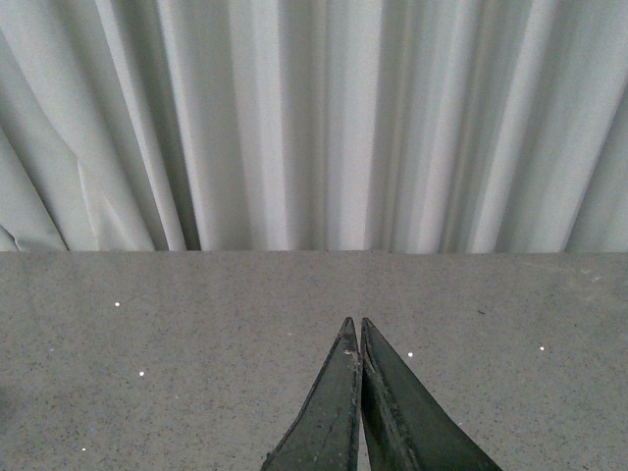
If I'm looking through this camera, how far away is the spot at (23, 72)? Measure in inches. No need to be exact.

20

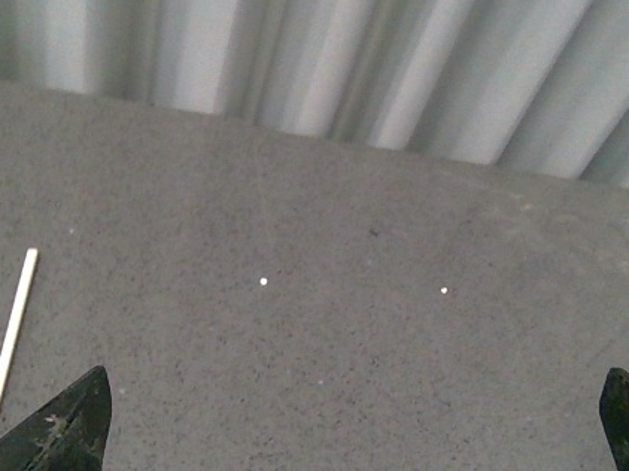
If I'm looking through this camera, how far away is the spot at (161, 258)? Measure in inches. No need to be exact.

18

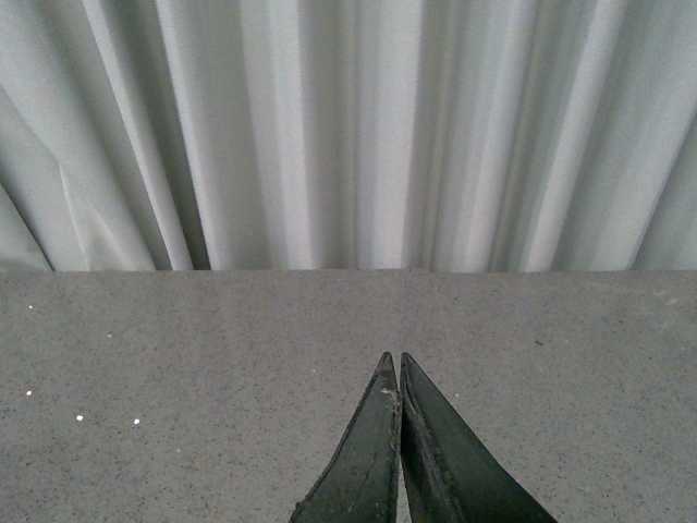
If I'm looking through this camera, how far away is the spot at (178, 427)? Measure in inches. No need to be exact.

16

